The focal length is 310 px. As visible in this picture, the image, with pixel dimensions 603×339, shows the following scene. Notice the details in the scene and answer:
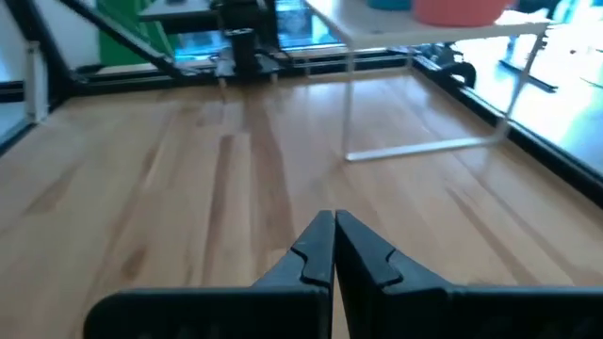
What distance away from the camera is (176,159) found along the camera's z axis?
42.3 centimetres

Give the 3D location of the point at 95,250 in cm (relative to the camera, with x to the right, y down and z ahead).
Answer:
(-20.8, 7.6, 30.3)

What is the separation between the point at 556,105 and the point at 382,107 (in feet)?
7.23

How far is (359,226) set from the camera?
0.09m

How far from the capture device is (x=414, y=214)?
32.4 centimetres

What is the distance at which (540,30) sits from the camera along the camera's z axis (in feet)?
1.12

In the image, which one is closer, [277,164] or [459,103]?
[277,164]

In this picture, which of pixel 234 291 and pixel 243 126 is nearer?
pixel 234 291

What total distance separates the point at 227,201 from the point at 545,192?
35.4cm

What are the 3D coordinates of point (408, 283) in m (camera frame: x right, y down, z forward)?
(0.020, 0.022, 0.060)

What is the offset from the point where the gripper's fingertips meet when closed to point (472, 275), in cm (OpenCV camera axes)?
(13.0, 7.0, 15.4)

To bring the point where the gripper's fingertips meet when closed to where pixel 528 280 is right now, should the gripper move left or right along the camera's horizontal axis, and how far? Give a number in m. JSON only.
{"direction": "right", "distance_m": 0.174}

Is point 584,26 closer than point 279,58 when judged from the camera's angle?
No

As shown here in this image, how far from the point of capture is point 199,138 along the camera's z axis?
46.5 cm

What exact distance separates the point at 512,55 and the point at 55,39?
11.679 feet

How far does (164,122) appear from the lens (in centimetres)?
50.9

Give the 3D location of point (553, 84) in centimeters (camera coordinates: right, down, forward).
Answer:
(192.0, -68.8, 240.2)

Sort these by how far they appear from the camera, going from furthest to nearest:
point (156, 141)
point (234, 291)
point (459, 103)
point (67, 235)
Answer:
point (459, 103) → point (156, 141) → point (67, 235) → point (234, 291)

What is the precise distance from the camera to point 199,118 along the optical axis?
520 mm

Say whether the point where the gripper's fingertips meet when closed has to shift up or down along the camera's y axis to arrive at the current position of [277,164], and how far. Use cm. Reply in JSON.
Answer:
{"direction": "up", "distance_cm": 2.9}

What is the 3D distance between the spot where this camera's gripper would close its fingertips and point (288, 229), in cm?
21.1

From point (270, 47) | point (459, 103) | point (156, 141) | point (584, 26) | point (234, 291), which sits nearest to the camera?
point (234, 291)

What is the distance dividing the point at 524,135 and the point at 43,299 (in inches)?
21.67

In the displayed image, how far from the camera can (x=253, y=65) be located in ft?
2.04

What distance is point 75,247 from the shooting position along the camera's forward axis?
0.31 metres

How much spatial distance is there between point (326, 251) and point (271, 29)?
2.139 feet

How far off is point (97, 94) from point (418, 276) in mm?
734
